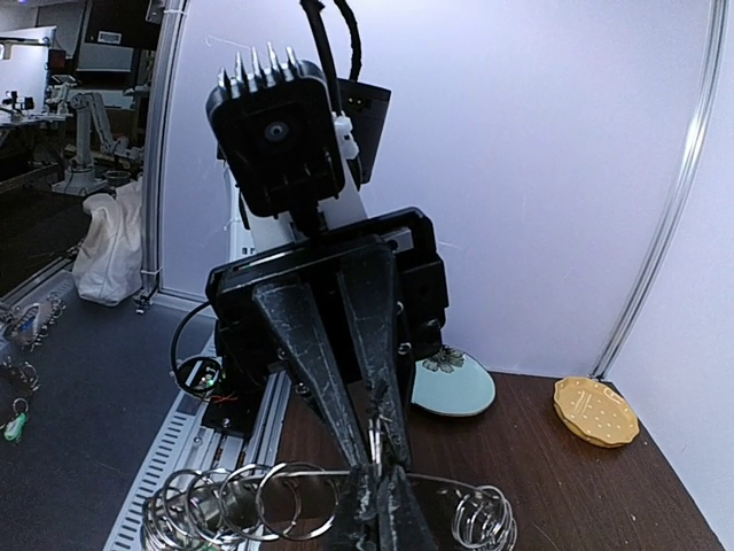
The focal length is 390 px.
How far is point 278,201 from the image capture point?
0.413 feet

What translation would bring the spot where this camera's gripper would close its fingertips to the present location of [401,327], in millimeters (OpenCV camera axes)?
(11, -32, 68)

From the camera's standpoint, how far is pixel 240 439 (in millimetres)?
452

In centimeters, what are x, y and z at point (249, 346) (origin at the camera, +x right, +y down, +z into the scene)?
(-5.2, 3.1, 15.8)

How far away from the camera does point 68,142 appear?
114.26 inches

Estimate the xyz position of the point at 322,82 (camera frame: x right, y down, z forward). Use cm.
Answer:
(-1.4, -5.4, 10.1)

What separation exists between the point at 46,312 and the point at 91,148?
0.730m

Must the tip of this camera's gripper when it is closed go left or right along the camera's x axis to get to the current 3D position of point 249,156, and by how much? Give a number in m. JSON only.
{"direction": "left", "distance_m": 0.039}

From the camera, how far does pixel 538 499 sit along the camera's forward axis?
444 millimetres

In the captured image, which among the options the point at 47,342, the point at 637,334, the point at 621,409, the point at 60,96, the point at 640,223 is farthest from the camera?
the point at 60,96

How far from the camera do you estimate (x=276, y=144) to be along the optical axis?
0.365 ft

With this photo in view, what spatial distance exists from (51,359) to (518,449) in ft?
2.427

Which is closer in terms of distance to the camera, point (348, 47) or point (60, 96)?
point (348, 47)

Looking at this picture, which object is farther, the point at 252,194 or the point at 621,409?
the point at 621,409

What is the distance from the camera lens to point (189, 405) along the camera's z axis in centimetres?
47.5

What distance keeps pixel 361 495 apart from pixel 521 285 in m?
0.719

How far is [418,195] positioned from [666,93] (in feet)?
1.857

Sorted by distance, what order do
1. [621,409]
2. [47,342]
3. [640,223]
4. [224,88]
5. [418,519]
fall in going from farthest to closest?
[640,223]
[621,409]
[47,342]
[224,88]
[418,519]

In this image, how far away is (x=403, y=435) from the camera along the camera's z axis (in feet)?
0.337

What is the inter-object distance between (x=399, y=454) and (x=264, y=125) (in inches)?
3.95

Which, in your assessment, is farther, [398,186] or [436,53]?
[398,186]

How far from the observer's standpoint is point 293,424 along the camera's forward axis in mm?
501

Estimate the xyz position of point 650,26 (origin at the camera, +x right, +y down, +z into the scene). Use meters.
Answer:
(0.537, -0.472, 0.512)

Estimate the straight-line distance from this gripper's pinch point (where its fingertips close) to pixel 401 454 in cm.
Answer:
1.1

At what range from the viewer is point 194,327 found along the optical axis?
632mm

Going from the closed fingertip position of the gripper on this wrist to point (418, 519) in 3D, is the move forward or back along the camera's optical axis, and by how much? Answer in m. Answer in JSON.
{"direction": "back", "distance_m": 0.026}

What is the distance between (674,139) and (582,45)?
0.959 feet
